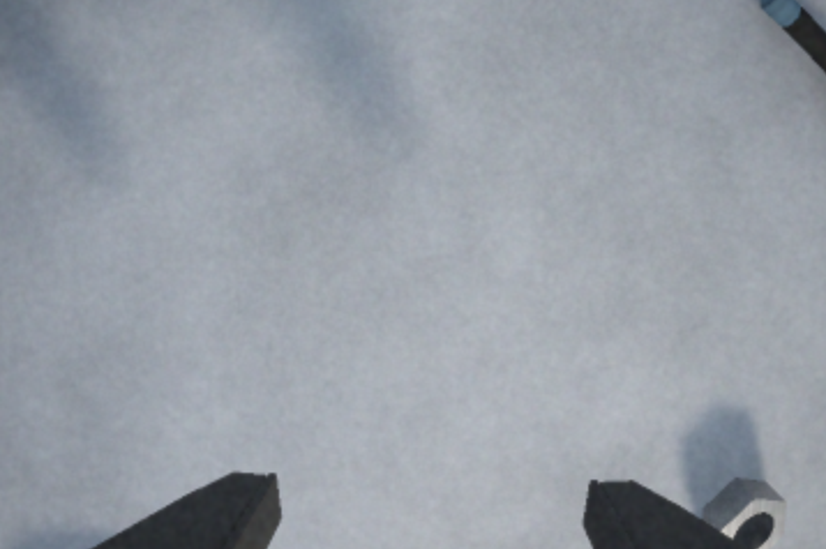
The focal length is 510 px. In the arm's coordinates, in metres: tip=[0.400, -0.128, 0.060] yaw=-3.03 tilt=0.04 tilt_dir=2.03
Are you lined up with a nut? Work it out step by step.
Nut: pixel (741, 506)
Where the gripper would land: (432, 426)
Gap right in the image ~ 0.095 m
Gap up in the image ~ -0.024 m
Image right, in the arm's axes = (cos(yaw), sin(yaw)) = (cos(-3.03), sin(-3.03)) = (-0.994, -0.111)
Image up, in the arm's axes = (-sin(yaw), cos(yaw)) = (0.111, -0.994)
Move = gap right * image right + gap up * image up = 0.095 * (-0.994, -0.111) + (-0.024) * (0.111, -0.994) = (-0.097, 0.013) m
New position = tip + move = (0.400, -0.128) + (-0.097, 0.013) = (0.303, -0.115) m
Length of the move = sqrt((-0.097)**2 + 0.013**2) = 0.098 m
Lined up (within 0.02 m)? 0.098 >= 0.02, so no
